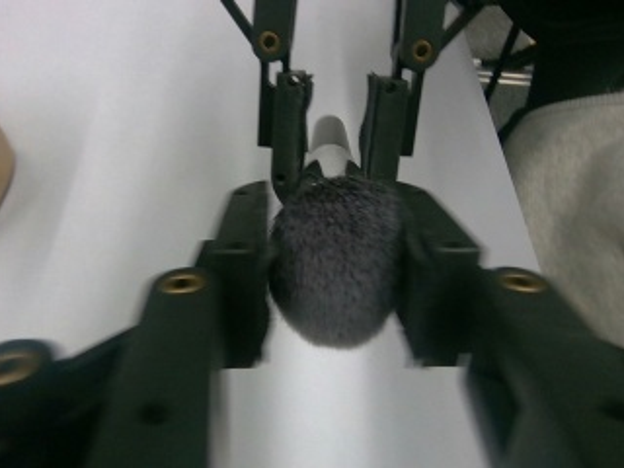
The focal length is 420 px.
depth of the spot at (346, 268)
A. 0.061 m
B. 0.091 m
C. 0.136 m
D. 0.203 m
B
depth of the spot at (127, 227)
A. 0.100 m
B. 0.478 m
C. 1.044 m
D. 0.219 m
D
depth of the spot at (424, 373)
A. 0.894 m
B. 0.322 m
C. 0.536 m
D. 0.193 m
D
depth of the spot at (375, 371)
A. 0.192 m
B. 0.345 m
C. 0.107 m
A
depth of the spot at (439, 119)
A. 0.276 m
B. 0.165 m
A
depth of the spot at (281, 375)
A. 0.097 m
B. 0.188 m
B
